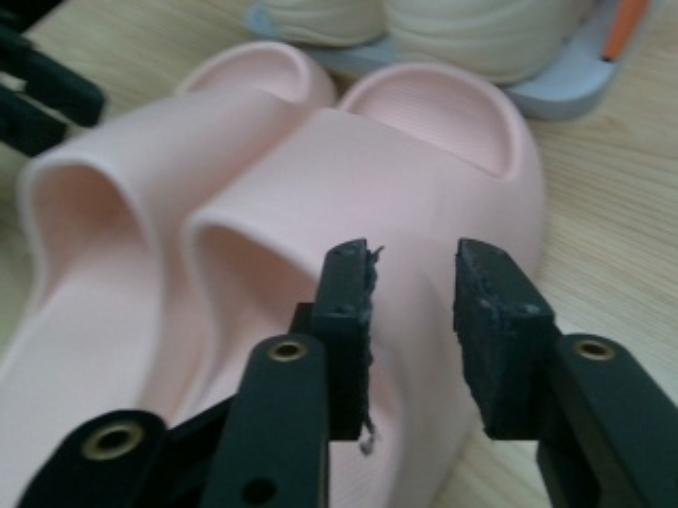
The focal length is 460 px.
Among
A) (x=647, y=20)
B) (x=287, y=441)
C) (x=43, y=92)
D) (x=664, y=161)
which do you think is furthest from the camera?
(x=43, y=92)

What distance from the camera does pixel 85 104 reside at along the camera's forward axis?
24.5 cm

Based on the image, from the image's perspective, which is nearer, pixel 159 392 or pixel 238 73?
pixel 159 392

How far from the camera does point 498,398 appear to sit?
0.248 ft

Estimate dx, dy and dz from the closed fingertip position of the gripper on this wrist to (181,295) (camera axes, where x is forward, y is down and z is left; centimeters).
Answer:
(9.4, 0.9, 8.6)

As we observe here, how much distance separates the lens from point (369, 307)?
0.082 meters

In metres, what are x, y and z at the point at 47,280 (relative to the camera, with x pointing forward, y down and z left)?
(0.227, 0.013, 0.137)

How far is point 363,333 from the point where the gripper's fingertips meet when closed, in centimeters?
3.9

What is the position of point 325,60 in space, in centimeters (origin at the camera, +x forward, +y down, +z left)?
(28.2, -11.9, 0.8)

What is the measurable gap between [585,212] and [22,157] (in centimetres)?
37.1

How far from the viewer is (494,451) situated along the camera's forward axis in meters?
0.152

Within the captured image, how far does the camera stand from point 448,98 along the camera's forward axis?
19.3 centimetres

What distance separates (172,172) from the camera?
0.609ft

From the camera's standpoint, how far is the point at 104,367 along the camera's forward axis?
20.5 centimetres

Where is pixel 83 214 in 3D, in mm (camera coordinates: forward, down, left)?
(224, -18, 119)

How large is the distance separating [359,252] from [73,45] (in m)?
0.430

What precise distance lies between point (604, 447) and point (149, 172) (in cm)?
17.2

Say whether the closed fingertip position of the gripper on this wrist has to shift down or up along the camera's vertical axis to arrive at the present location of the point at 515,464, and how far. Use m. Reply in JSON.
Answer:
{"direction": "down", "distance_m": 0.062}

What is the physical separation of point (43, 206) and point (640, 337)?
24.7cm

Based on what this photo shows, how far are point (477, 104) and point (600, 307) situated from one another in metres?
0.094

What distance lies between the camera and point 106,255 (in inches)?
9.12

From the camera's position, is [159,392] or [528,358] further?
[159,392]

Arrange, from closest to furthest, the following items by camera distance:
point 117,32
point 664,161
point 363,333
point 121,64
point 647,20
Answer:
point 363,333 → point 664,161 → point 647,20 → point 121,64 → point 117,32

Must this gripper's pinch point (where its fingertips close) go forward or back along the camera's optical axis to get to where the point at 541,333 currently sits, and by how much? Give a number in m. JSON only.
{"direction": "back", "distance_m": 0.039}

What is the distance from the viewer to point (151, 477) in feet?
0.180

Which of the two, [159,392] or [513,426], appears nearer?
[513,426]

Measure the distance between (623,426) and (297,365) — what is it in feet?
0.144
